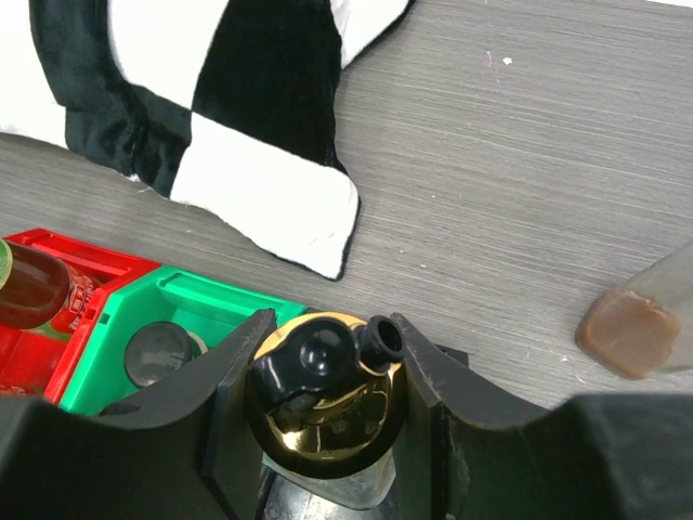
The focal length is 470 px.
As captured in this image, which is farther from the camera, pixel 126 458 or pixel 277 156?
pixel 277 156

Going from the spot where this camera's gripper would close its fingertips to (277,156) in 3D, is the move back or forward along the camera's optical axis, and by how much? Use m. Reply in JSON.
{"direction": "forward", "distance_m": 0.181}

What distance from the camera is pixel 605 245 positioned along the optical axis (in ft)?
1.253

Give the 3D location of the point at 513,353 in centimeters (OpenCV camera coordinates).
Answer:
(12.7, 7.1, 35.7)

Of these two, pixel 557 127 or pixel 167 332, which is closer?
pixel 167 332

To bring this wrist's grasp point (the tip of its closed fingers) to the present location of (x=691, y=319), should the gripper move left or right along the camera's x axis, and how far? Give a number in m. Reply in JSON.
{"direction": "right", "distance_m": 0.184}

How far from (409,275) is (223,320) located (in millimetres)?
153

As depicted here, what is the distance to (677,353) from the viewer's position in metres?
0.274

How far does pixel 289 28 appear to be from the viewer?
0.327m

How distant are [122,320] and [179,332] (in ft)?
0.233

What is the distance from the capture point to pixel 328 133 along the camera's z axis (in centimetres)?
36.2

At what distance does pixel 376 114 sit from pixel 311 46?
0.358 feet

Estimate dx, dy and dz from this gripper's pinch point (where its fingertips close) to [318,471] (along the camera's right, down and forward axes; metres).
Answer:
(0.000, 0.031, -0.039)

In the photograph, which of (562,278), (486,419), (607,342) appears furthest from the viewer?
(562,278)

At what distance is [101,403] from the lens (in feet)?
1.017

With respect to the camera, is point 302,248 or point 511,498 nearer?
point 511,498

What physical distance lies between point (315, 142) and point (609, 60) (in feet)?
0.998

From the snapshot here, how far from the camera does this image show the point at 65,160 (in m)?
0.442

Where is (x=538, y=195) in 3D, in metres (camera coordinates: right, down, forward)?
(0.163, -0.055, 0.401)

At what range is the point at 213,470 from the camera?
2.76 inches

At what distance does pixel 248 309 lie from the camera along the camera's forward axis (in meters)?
0.335

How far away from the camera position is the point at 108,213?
0.419 meters

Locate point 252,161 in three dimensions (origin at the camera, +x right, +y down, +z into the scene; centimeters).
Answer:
(-6.6, -6.9, 32.9)

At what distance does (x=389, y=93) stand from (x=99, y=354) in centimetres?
33.2

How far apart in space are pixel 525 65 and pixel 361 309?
283 millimetres

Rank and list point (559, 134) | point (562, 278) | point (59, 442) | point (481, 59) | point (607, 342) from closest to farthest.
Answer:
1. point (59, 442)
2. point (607, 342)
3. point (562, 278)
4. point (559, 134)
5. point (481, 59)

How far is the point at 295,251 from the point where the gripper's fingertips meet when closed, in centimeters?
21.9
